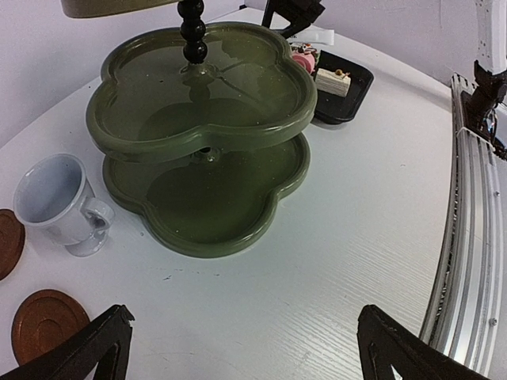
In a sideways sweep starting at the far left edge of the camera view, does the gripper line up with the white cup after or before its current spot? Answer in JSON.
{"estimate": "before"}
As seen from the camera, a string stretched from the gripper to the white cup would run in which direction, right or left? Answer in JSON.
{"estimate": "left"}
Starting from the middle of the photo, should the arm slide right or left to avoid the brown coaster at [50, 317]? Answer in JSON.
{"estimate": "right"}
